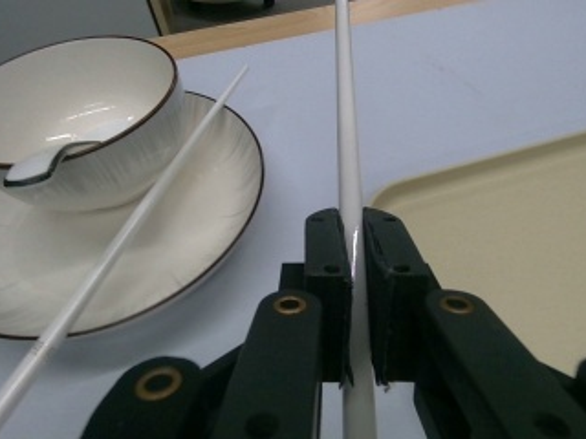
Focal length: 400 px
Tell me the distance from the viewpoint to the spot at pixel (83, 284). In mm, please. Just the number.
212

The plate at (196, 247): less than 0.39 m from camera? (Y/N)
Y.

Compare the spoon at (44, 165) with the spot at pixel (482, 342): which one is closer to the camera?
spot at pixel (482, 342)

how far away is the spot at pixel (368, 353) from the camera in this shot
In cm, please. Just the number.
8.6

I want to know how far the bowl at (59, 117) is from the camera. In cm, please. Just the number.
25.2

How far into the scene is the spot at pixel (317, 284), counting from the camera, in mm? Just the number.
76

